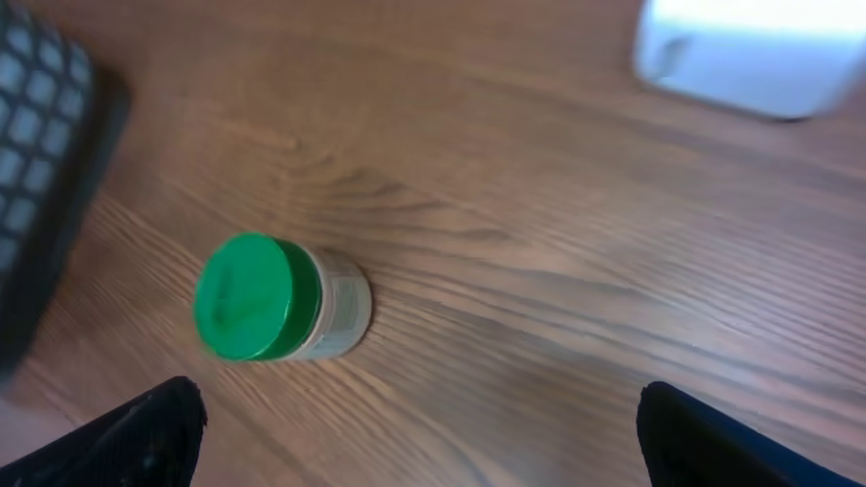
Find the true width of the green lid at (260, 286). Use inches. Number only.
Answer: 2.6
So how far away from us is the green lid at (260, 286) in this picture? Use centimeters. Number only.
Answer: 21.5
